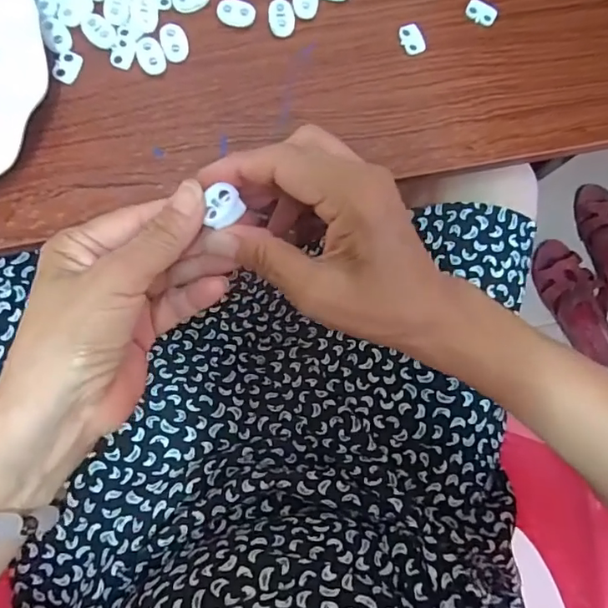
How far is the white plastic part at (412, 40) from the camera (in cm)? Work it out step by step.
Opposite edges: (406, 24), (416, 55)
True size ~ 2.0 cm
Size in pixels = sqrt((416 - 406)**2 + (55 - 24)**2) = 33 px
Focal length ~ 520 px
Depth = focal length * true size / size in pixels = 520 * 2.0 / 33 = 31.5 cm
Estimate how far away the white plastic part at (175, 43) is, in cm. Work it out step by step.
Opposite edges: (166, 23), (182, 61)
True size ~ 2.5 cm
Size in pixels = sqrt((182 - 166)**2 + (61 - 23)**2) = 41 px
Depth = focal length * true size / size in pixels = 520 * 2.5 / 41 = 31.7 cm
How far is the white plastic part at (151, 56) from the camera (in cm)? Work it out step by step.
Opposite edges: (151, 37), (151, 75)
True size ~ 2.3 cm
Size in pixels = 75 - 37 = 38 px
Depth = focal length * true size / size in pixels = 520 * 2.3 / 38 = 31.5 cm
